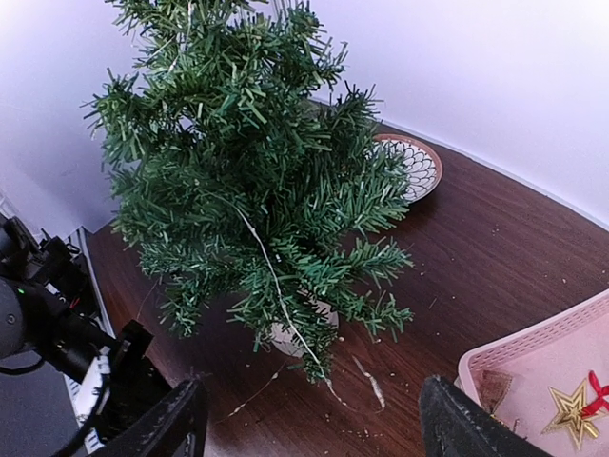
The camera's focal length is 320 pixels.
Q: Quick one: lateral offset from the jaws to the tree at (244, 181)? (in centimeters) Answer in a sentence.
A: To be in line with the tree at (244, 181), the fingertips should slide 4.6 cm left.
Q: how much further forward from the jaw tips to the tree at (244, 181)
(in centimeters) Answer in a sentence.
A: Only counting the approach direction, the tree at (244, 181) is forward of the fingertip plane by 14.6 cm.
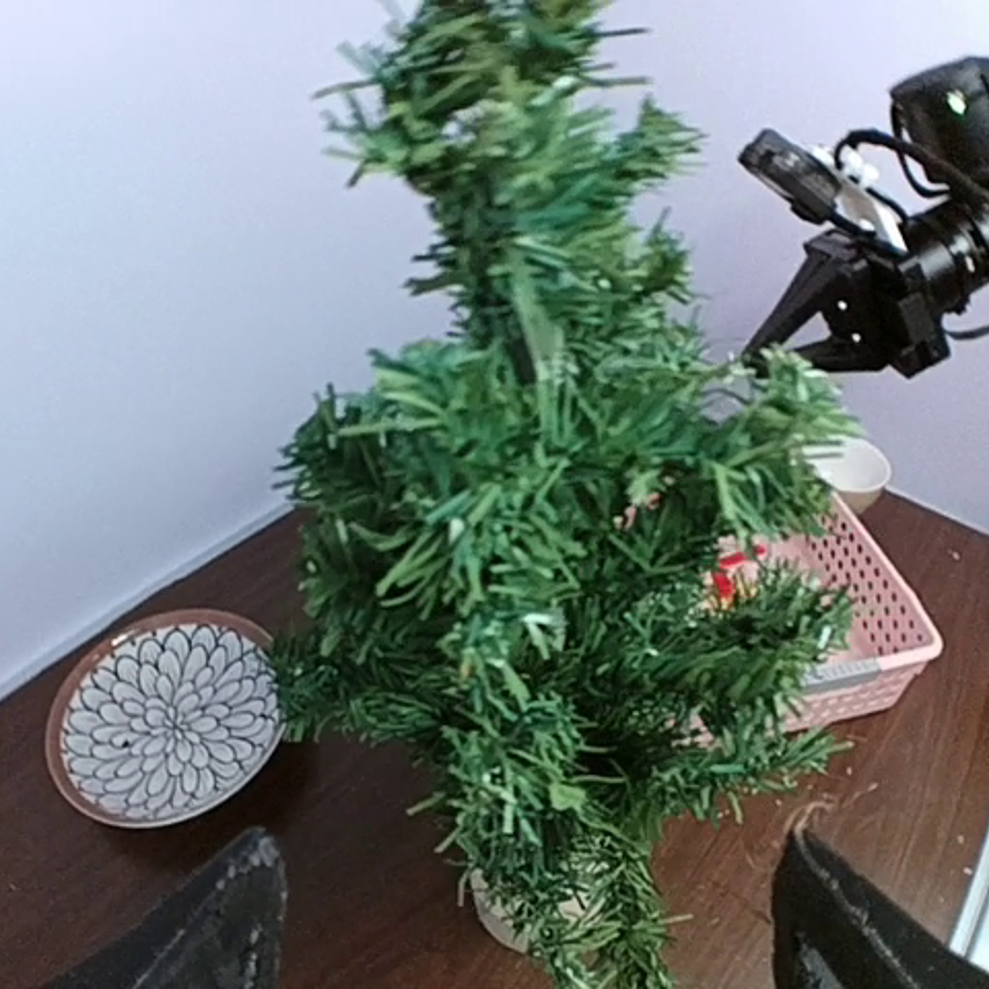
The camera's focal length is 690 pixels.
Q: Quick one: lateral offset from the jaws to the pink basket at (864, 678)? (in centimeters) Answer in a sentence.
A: To be in line with the pink basket at (864, 678), the fingertips should slide 22.9 cm right.
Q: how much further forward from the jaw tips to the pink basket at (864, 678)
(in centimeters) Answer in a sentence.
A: Only counting the approach direction, the pink basket at (864, 678) is forward of the fingertip plane by 28.2 cm.
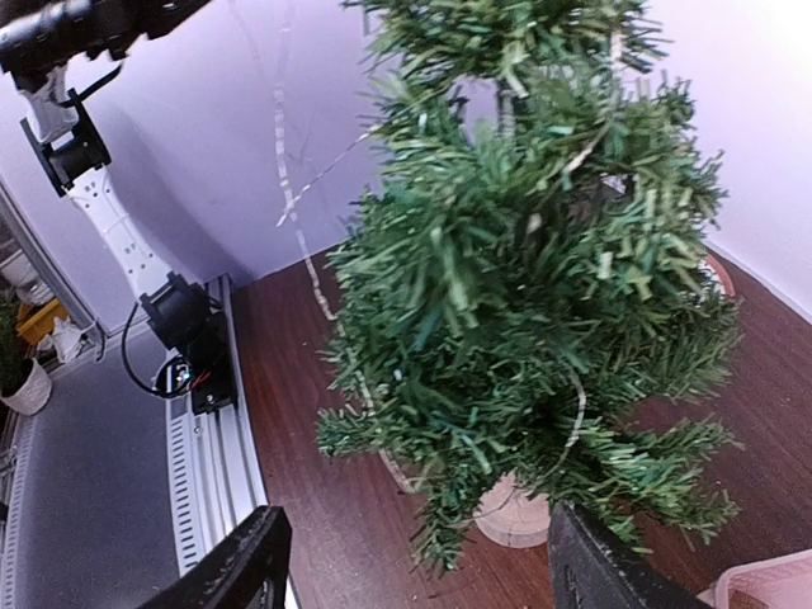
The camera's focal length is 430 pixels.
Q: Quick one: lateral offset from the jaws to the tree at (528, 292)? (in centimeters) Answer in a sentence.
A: To be in line with the tree at (528, 292), the fingertips should slide 3.1 cm right.
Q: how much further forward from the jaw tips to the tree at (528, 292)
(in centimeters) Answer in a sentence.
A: Only counting the approach direction, the tree at (528, 292) is forward of the fingertip plane by 4.9 cm.
